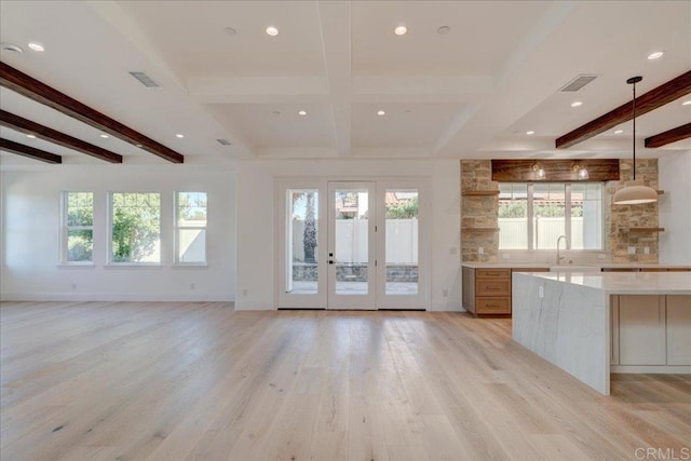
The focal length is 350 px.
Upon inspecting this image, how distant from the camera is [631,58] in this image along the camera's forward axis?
2.99 metres

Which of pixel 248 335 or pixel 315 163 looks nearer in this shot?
pixel 248 335

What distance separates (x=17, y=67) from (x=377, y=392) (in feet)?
14.4

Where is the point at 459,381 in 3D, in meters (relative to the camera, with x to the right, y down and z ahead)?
(1.03, 1.37, 3.12)

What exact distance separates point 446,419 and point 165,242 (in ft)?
22.4

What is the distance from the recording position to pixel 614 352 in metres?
3.26

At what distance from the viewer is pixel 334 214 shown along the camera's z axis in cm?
641

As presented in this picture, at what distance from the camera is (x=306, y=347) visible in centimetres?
416

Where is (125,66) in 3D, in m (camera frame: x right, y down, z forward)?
(-1.92, -1.44, 3.02)

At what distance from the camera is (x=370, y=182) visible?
6.43 meters

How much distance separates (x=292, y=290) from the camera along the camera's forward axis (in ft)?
21.2

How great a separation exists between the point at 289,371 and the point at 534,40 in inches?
140

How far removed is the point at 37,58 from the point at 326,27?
2.64 meters

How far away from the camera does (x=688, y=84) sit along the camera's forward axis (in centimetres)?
337

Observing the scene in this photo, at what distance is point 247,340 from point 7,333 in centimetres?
349

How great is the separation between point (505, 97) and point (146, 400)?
4.35 m

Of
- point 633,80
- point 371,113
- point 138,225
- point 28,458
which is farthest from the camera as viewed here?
point 138,225

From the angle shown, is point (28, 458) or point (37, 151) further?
point (37, 151)

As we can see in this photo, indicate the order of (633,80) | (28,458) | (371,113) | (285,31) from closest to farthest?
(28,458) < (285,31) < (633,80) < (371,113)

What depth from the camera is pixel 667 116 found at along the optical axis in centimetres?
460

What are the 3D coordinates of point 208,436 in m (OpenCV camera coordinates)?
(-0.90, 1.35, 2.26)

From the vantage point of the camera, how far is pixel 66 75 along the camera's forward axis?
335 cm
